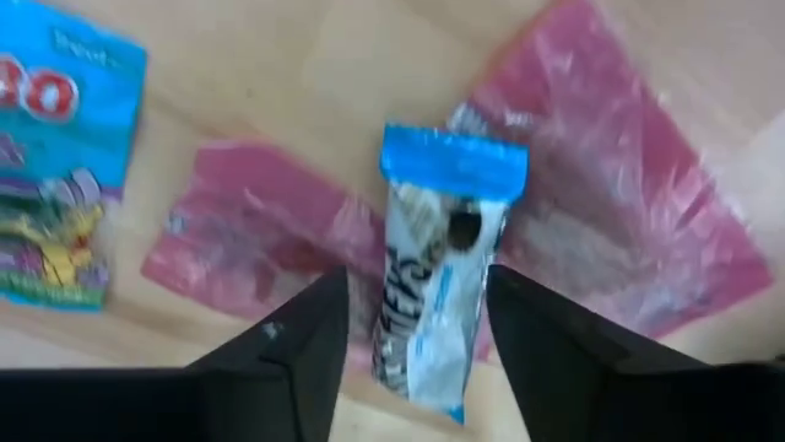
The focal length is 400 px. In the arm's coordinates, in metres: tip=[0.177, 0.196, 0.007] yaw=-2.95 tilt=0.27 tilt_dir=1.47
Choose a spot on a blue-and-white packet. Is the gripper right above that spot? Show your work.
Blue-and-white packet: at (448, 233)
Where the gripper would land: (429, 286)
Gap right in the picture ≈ 0.002 m
Gap up in the picture ≈ 0.023 m
Picture right, in the arm's axes = (cos(yaw), sin(yaw)) = (cos(-2.95), sin(-2.95)) = (-0.982, -0.190)
Picture up, in the arm's axes = (-sin(yaw), cos(yaw)) = (0.190, -0.982)
Move = gap right · picture right + gap up · picture up = 0.002 · (-0.982, -0.190) + 0.023 · (0.190, -0.982) = (0.002, -0.023) m
Target = tip + move = (0.177, 0.196) + (0.002, -0.023) = (0.179, 0.173) m
Length of the move = √(0.002² + (-0.023)²) = 0.023 m
Lined up (within 0.02 m)? 0.023 ≥ 0.02, so no
